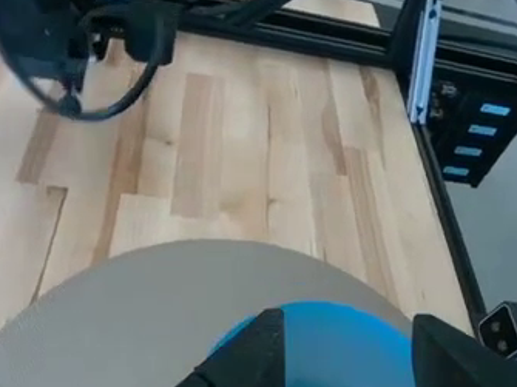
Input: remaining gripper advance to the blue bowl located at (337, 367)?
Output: The along-axis distance from the fingertips to the blue bowl located at (337, 367) works out to 21.9 centimeters.
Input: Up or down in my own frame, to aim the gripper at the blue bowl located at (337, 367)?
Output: To aim directly at the blue bowl located at (337, 367), the end effector must shift, in its own frame, down.
